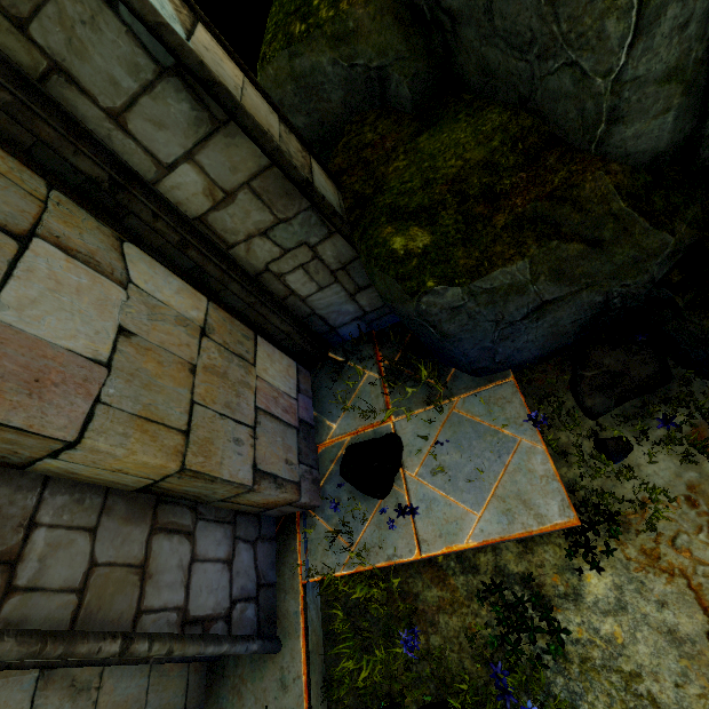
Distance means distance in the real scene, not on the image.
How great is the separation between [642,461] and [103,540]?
3555mm

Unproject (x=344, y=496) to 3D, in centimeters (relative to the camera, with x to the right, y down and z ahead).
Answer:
(-9, 131, 339)

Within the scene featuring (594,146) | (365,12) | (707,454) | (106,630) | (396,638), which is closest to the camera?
(106,630)

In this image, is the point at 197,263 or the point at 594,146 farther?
the point at 197,263

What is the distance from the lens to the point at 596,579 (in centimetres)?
240

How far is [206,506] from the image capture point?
293 cm

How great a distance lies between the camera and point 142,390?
2243 millimetres

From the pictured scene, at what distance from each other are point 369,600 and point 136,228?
11.1 feet

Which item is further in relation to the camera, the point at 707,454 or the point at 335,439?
the point at 335,439

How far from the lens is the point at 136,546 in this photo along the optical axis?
2.36m

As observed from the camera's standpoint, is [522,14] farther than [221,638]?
No

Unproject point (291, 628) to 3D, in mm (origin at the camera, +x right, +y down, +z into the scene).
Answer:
(-517, 2238, 3011)

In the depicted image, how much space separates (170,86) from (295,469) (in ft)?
9.49

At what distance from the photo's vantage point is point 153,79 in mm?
2047

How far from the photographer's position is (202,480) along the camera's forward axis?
8.13ft

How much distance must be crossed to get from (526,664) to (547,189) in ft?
10.00

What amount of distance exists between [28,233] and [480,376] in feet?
10.8

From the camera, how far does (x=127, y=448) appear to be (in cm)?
202

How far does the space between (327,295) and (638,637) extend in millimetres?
3322

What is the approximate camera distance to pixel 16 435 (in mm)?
1680

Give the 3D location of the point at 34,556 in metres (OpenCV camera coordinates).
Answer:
(-1.64, 1.04, 1.90)

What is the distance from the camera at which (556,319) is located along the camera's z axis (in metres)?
2.73

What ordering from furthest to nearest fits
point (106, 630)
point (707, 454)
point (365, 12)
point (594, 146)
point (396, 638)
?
1. point (365, 12)
2. point (396, 638)
3. point (707, 454)
4. point (594, 146)
5. point (106, 630)
